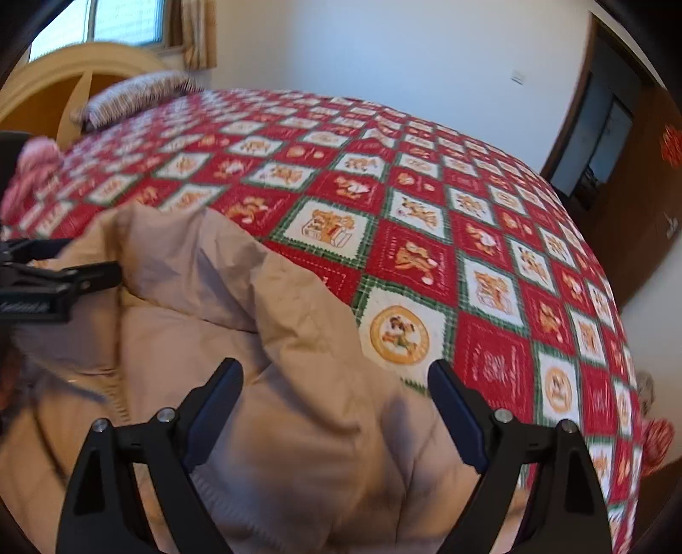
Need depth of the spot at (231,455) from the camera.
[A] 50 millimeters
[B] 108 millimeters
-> [B] 108 millimeters
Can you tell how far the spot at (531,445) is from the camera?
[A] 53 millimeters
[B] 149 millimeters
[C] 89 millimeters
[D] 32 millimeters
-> [A] 53 millimeters
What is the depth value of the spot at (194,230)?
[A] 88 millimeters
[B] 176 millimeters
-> [B] 176 millimeters
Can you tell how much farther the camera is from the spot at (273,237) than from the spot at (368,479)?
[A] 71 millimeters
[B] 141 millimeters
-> [B] 141 millimeters
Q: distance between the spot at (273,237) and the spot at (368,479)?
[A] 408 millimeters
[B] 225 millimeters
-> [B] 225 millimeters
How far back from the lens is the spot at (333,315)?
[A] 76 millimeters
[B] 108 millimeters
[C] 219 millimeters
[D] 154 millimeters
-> [D] 154 millimeters
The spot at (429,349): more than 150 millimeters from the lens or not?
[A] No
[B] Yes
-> [B] Yes
